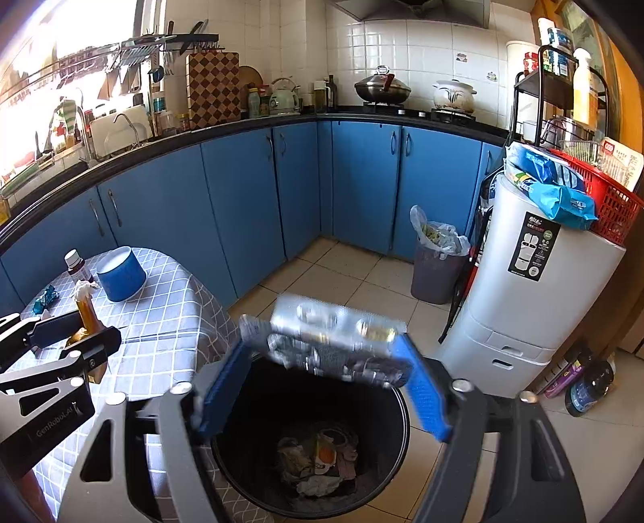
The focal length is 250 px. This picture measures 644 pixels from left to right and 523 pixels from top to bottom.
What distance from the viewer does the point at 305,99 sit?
133.1 cm

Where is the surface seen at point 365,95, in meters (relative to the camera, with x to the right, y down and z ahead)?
(0.249, -1.009, 1.122)

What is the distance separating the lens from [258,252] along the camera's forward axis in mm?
1127

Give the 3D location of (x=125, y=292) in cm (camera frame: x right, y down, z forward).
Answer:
(-28.9, 2.7, 28.0)

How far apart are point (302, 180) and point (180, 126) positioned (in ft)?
2.362

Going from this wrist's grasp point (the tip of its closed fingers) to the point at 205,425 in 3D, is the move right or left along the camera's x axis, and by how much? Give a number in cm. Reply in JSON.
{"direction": "left", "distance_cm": 3.6}

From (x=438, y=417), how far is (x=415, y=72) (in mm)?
1780

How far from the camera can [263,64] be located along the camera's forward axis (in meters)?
1.195

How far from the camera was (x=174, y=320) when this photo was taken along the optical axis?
10.06 inches

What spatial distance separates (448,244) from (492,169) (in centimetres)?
41.0

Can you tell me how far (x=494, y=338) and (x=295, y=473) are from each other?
553 millimetres

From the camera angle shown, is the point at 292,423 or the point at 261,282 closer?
the point at 292,423

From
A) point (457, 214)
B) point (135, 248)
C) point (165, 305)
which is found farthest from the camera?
point (457, 214)

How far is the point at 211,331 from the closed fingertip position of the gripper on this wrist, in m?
0.190

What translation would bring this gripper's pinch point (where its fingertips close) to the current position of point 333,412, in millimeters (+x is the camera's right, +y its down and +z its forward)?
(20, 221, 280)

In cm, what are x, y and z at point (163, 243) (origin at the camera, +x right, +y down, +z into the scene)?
(-51.9, -9.9, 69.0)

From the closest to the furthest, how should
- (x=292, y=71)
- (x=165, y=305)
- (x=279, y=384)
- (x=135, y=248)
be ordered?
(x=165, y=305), (x=279, y=384), (x=135, y=248), (x=292, y=71)

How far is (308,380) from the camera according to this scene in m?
0.355

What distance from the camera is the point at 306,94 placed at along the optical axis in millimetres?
1313

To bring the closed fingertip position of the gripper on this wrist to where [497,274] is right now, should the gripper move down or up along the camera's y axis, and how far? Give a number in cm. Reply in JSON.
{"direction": "up", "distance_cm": 3.4}

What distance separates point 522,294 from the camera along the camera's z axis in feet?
1.336

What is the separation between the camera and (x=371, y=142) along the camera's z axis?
42.01 inches

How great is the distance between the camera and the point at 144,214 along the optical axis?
0.594 metres

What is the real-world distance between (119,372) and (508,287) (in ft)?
2.215

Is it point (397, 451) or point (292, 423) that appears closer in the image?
point (397, 451)

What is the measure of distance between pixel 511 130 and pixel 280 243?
47.76 inches

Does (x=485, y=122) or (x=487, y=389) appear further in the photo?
(x=485, y=122)
